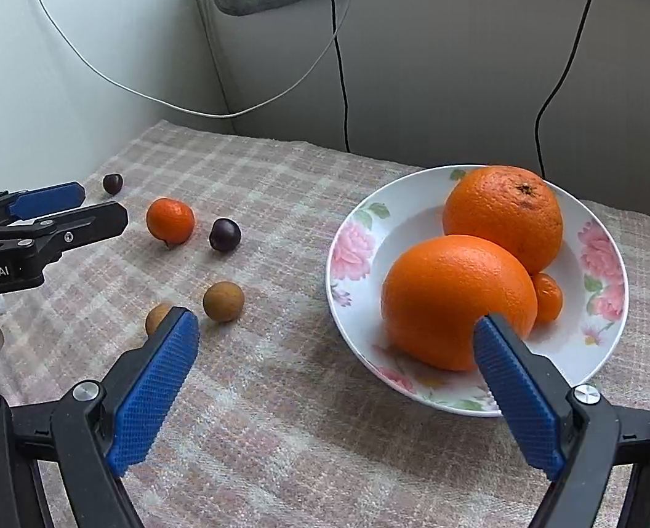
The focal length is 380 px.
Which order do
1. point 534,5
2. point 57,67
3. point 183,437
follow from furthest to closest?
point 57,67 → point 534,5 → point 183,437

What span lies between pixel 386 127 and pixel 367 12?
0.143 m

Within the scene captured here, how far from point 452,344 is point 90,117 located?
48.2 cm

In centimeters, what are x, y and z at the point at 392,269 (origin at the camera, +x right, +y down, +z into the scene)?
(3.2, 0.3, 17.8)

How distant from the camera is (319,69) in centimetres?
43.0

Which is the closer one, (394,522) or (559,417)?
(559,417)

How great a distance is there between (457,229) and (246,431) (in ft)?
0.524

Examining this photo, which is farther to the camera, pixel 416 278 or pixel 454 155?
pixel 454 155

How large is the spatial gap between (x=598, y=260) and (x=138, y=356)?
0.771 feet

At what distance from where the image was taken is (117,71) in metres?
0.400

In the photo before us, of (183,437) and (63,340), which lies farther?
(63,340)

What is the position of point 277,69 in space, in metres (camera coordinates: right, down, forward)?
(-0.066, -0.264, 0.468)

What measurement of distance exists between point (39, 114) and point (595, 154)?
639 mm

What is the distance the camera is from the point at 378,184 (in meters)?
0.309

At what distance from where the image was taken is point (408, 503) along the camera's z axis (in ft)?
0.493

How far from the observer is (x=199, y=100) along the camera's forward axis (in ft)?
1.776

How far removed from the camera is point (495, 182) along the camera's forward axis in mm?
193

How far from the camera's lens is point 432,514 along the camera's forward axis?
0.143m

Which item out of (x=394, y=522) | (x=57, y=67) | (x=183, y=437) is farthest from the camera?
(x=57, y=67)

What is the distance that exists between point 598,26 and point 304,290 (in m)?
0.356

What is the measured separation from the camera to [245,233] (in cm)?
29.5

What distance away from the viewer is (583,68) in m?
0.269

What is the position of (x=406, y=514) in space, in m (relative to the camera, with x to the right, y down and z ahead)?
(0.036, 0.119, 0.146)
